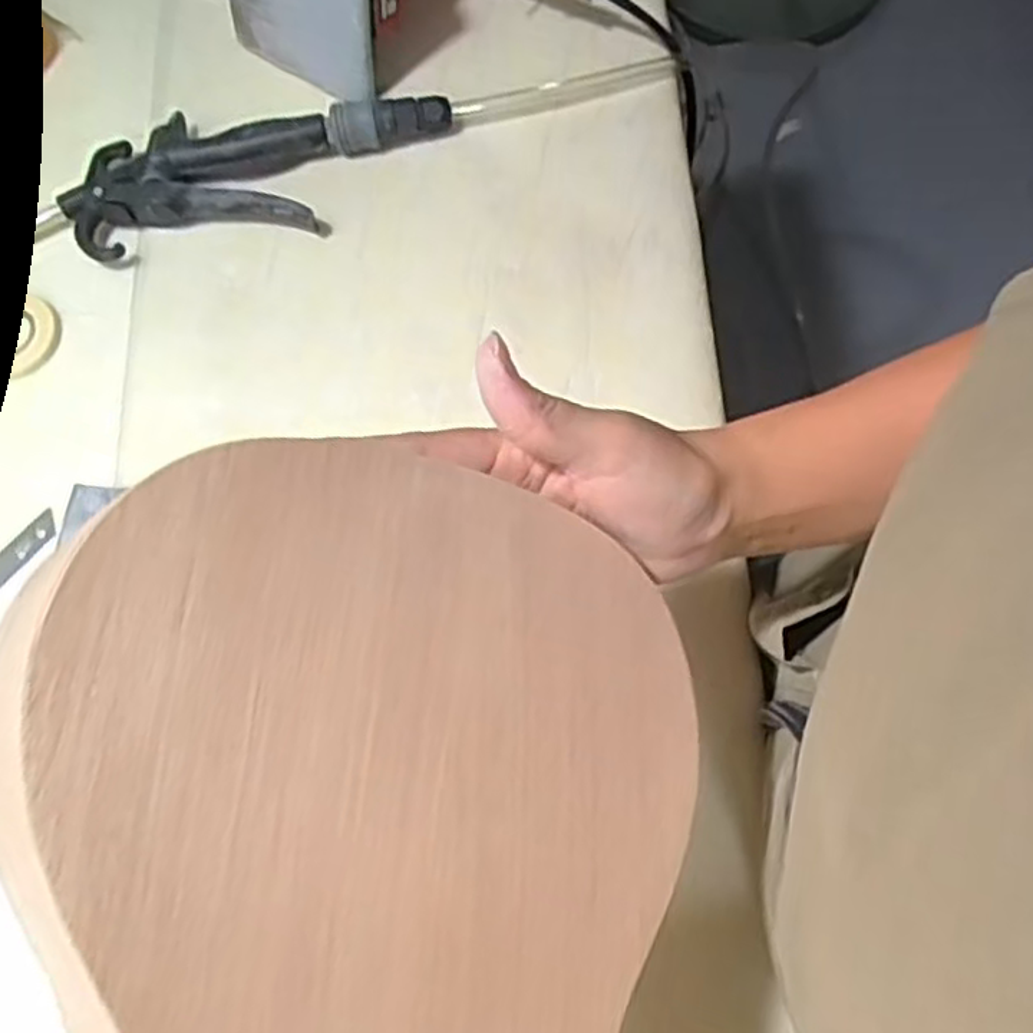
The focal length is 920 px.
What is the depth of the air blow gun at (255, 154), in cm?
55.1
